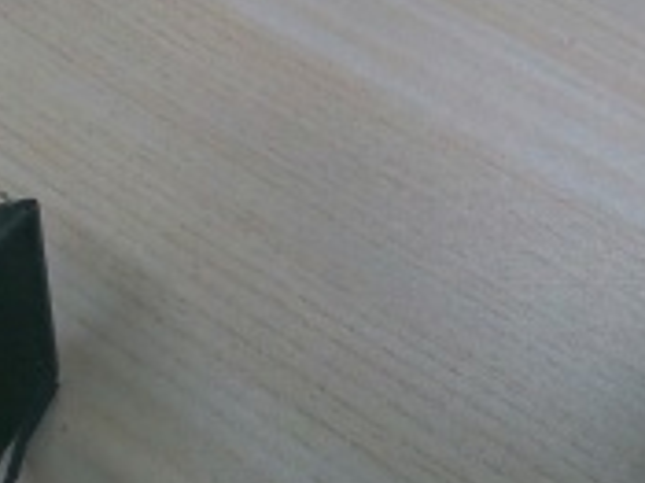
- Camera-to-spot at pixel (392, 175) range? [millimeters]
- Estimated at 112 millimeters.
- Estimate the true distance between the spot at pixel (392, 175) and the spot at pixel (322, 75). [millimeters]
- The distance is about 20 millimeters.
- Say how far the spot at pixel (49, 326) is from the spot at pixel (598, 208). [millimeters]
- That's roughly 72 millimeters.
